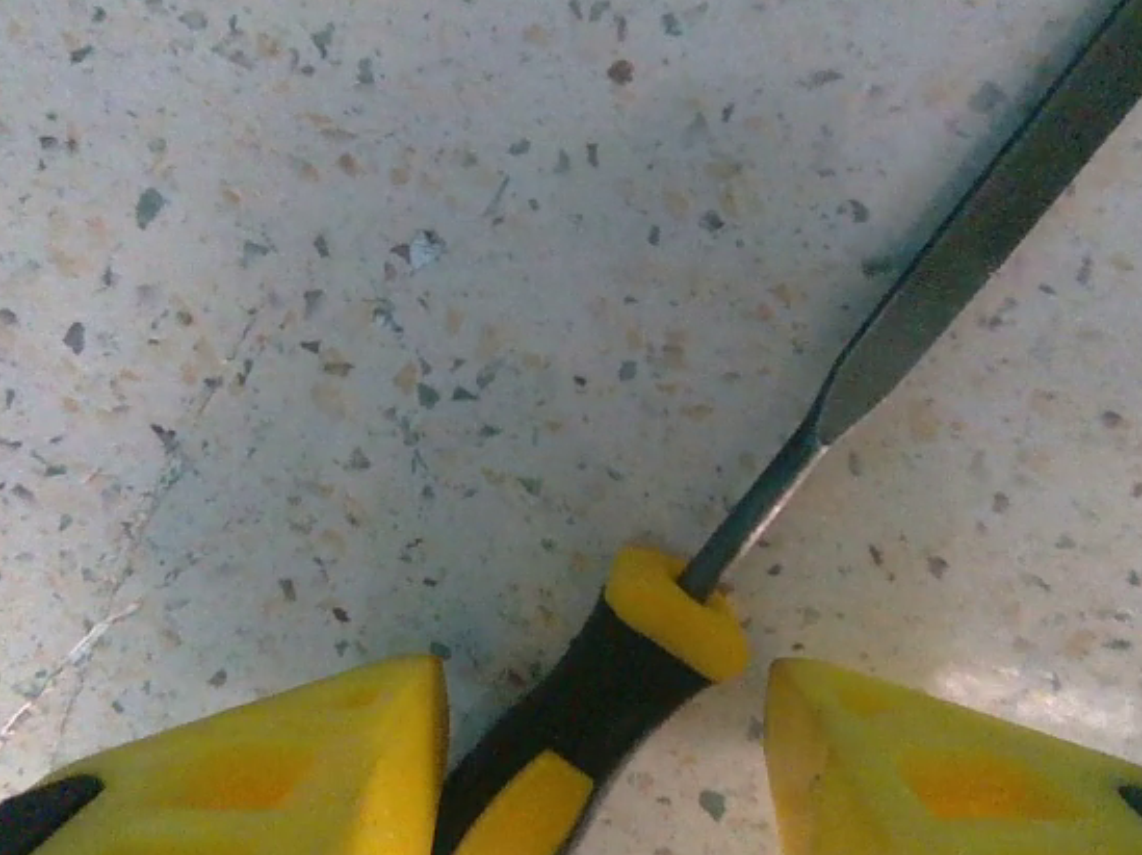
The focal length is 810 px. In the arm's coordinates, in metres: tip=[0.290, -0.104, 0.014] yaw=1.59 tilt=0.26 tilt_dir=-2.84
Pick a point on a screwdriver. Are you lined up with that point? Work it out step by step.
Screwdriver: at (625, 666)
Going straight down, the gripper lands at: (603, 701)
Gap right in the image ≈ 0.003 m
Gap up in the image ≈ 0.008 m
Image right, in the arm's axes = (cos(yaw), sin(yaw)) = (cos(1.59), sin(1.59)) = (-0.019, 1.000)
Image up, in the arm's axes = (-sin(yaw), cos(yaw)) = (-1.000, -0.019)
Move = gap right × image right + gap up × image up = 0.003 × (-0.019, 1.000) + 0.008 × (-1.000, -0.019) = (-0.008, 0.003) m
Target = tip + move = (0.290, -0.104) + (-0.008, 0.003) = (0.282, -0.101) m
Distance to move = √((-0.008)² + 0.003²) = 0.009 m
Lined up (within 0.02 m)? 0.009 < 0.02, so yes
